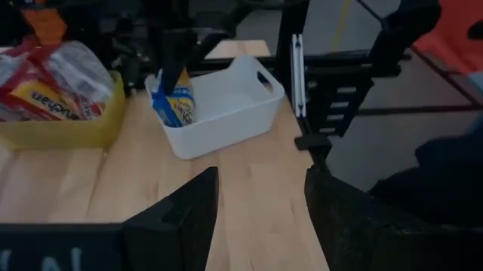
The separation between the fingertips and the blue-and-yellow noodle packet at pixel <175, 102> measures 27.6 centimeters.
